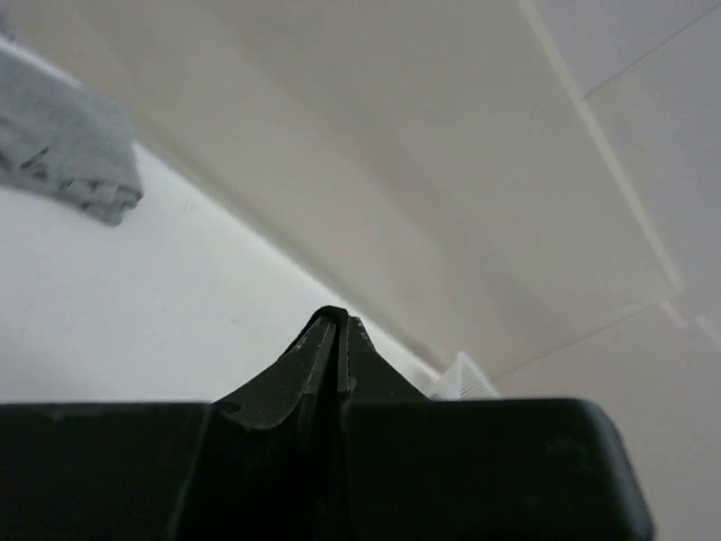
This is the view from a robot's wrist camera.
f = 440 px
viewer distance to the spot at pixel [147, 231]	59.4 centimetres
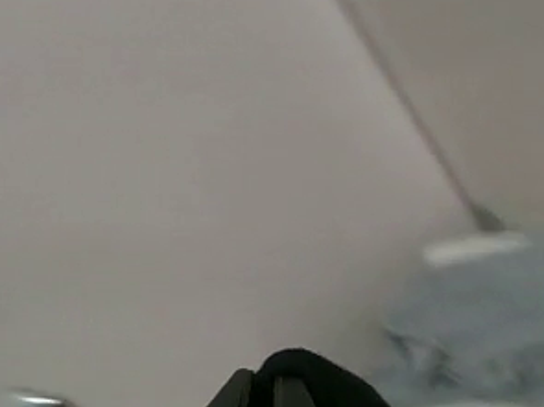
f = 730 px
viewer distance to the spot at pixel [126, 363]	72.2 centimetres
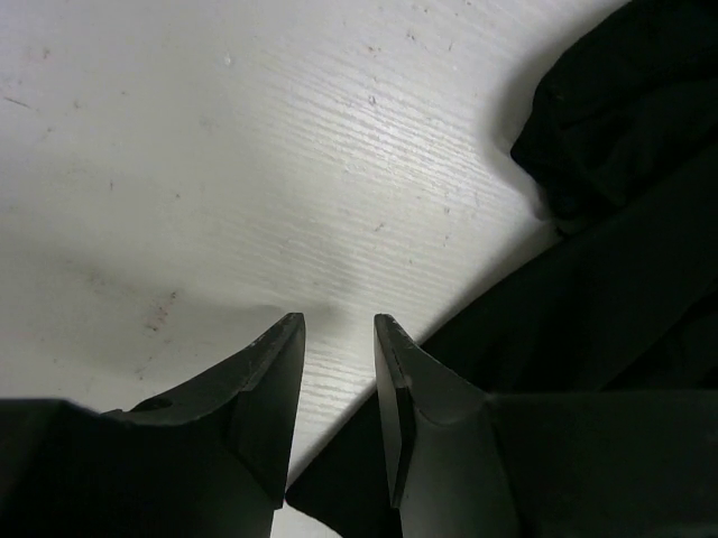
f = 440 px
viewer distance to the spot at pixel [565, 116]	16.9 centimetres
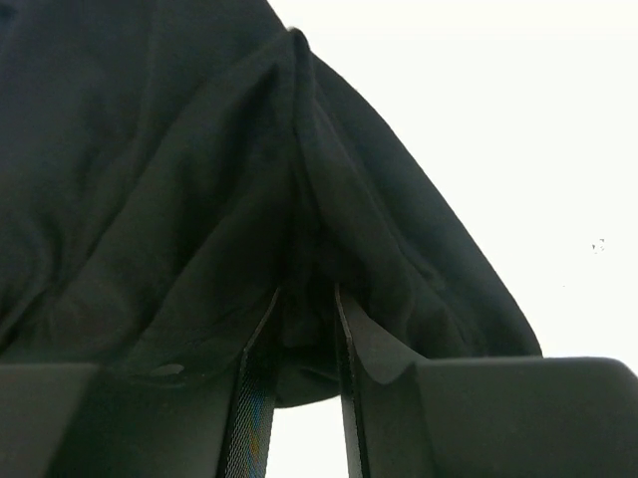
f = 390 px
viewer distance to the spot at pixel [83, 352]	17.9 centimetres
